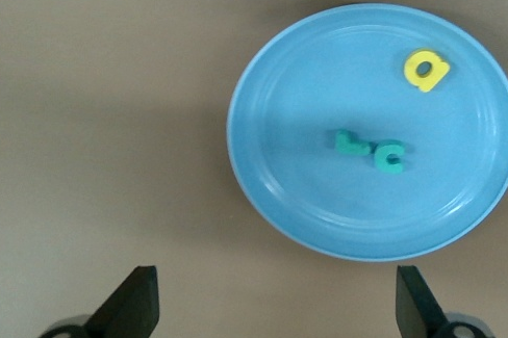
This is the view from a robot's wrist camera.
In its own frame, the gripper should go toward the blue plate at (327, 76) by 0.026 m to the right and 0.083 m up.
The remaining forward travel before the fingers are even with the blue plate at (327, 76) is 0.122 m.
